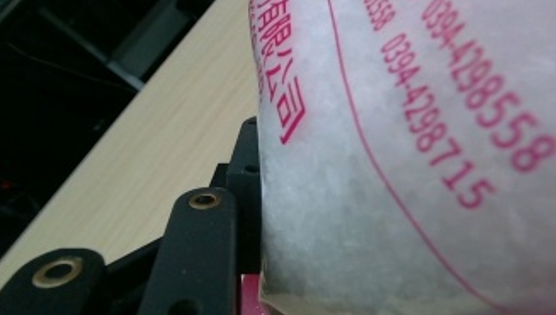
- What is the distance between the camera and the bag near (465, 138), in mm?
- Around 50 millimeters.
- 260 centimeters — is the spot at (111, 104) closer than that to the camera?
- Yes.
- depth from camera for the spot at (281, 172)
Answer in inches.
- Around 3.0 inches.
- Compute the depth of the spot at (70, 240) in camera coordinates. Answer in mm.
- Around 358 millimeters.
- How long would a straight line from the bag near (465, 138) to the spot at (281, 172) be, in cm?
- Around 3.7 centimeters.
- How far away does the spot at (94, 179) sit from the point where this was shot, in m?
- Around 0.399 meters.
